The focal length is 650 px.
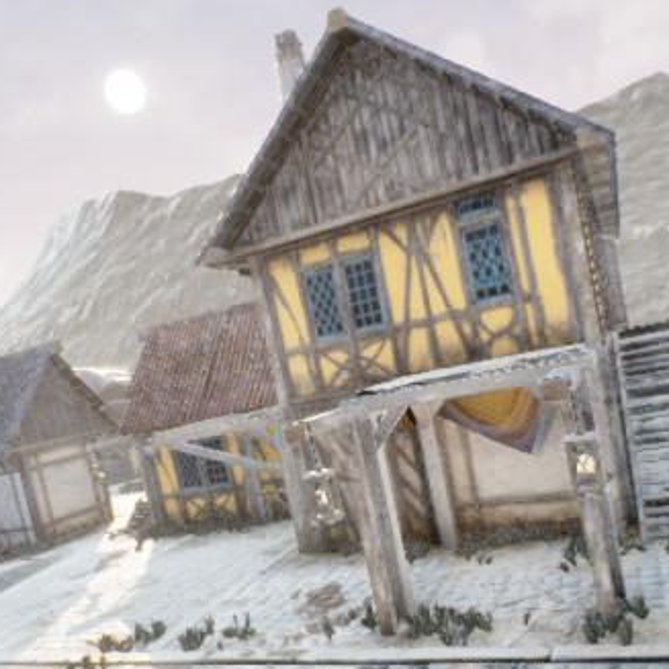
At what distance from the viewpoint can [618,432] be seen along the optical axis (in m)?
10.3

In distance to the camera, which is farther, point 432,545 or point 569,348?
point 432,545

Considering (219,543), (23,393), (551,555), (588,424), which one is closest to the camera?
(588,424)

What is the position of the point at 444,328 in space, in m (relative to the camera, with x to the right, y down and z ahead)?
(1.91, -0.05, 11.34)

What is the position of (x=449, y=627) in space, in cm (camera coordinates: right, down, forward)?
(146, 373, 787)

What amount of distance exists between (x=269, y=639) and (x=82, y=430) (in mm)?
15111

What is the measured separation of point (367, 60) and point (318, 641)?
9152mm

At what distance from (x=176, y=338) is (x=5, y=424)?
5.72m

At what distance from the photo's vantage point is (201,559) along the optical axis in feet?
45.8

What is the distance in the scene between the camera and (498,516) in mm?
11057

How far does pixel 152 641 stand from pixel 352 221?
757 centimetres

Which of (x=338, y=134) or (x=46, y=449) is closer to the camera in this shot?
(x=338, y=134)

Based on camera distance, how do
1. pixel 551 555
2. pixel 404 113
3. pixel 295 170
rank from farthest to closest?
pixel 295 170, pixel 404 113, pixel 551 555

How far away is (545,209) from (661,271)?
205 feet

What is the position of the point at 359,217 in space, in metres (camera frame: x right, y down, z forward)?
(0.44, -1.93, 11.59)

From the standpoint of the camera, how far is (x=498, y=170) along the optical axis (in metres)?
10.6

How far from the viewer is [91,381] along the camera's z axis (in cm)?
3993

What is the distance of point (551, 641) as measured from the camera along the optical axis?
6.94 meters

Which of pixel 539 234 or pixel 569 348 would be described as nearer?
pixel 569 348

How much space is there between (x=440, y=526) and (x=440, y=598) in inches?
87.1

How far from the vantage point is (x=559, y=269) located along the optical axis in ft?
34.7

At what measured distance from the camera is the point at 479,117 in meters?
10.8

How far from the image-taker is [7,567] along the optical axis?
17519 mm
